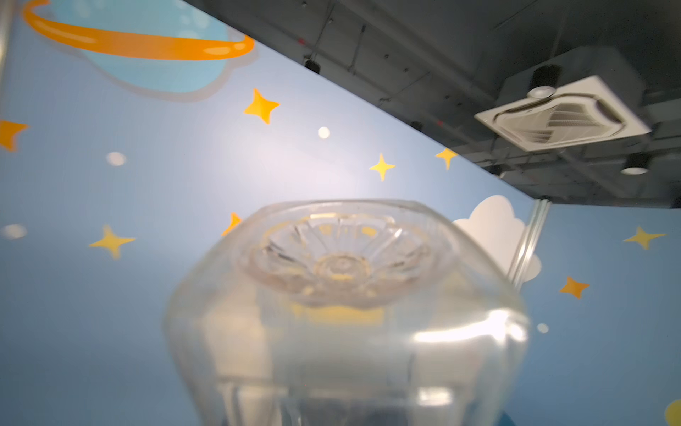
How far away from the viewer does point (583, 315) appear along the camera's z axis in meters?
0.601

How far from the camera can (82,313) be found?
380 millimetres

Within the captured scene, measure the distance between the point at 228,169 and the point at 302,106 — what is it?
0.564ft

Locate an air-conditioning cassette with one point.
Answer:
(559, 114)

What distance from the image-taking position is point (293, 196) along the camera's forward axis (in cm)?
46.4

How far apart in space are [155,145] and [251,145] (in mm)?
143

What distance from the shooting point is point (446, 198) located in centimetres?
60.1

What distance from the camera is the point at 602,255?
59.6 centimetres

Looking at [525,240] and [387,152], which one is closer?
[387,152]

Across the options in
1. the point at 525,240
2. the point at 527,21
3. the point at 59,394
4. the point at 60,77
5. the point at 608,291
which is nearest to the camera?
the point at 60,77

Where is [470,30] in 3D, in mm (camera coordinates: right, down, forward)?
(840, -1172, 1506)

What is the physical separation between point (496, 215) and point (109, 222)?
2.829 ft

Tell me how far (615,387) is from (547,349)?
0.129 m

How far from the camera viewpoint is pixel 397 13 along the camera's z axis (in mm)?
1451

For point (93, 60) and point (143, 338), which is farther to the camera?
point (143, 338)

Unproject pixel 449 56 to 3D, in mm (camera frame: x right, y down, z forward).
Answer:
(774, -1116, 1645)

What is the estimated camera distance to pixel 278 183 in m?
0.450

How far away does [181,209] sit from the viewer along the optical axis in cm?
40.2

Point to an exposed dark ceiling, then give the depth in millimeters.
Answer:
(405, 36), 1556 millimeters
